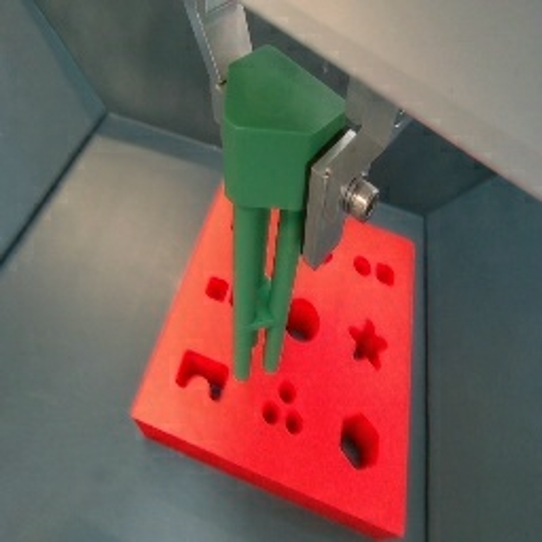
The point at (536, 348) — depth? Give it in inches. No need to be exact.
12 inches.

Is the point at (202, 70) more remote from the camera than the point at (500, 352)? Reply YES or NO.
YES.

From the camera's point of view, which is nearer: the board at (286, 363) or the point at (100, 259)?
The board at (286, 363).

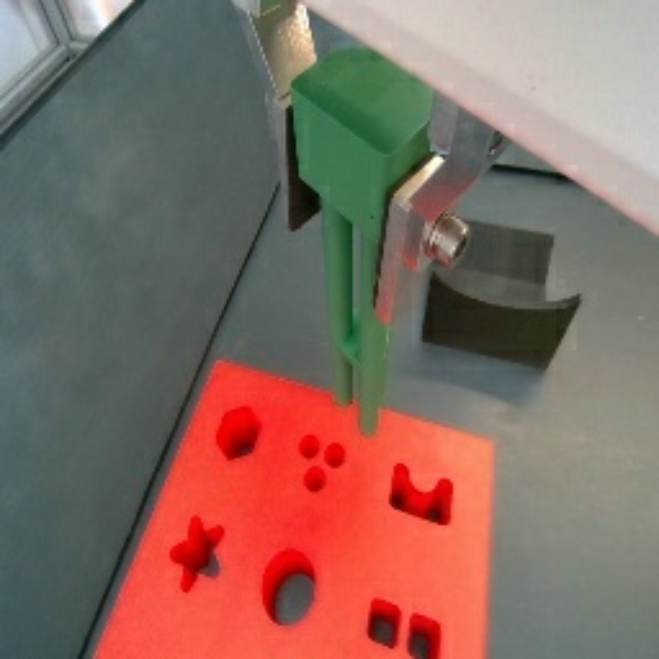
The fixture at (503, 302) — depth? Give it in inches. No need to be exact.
14 inches.

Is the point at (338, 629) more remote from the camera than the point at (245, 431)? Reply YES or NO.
NO.

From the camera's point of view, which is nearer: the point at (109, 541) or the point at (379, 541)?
The point at (379, 541).

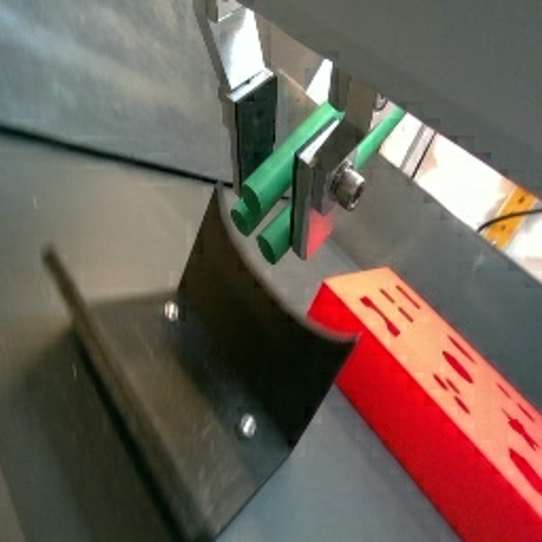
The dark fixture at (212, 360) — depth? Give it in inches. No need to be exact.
8 inches.

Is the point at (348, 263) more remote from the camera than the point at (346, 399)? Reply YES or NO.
YES.

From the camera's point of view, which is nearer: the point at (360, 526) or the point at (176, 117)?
The point at (360, 526).

